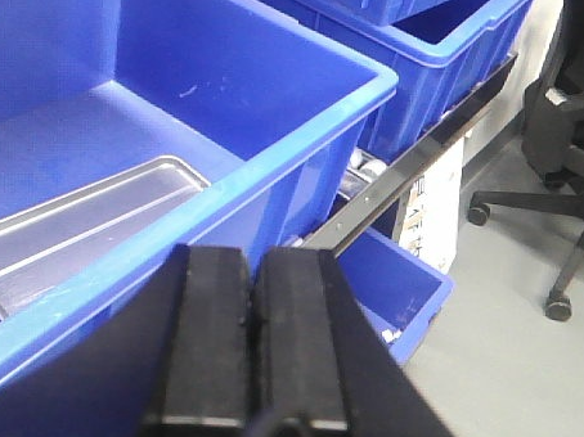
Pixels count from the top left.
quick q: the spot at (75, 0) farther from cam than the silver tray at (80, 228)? Yes
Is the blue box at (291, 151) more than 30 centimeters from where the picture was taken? Yes
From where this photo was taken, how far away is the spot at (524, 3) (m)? About 0.765 meters
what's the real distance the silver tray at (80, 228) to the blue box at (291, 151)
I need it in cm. About 21.1 centimeters
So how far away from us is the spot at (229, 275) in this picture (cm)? About 10.8 centimeters
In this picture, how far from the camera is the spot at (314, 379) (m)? About 0.085 meters
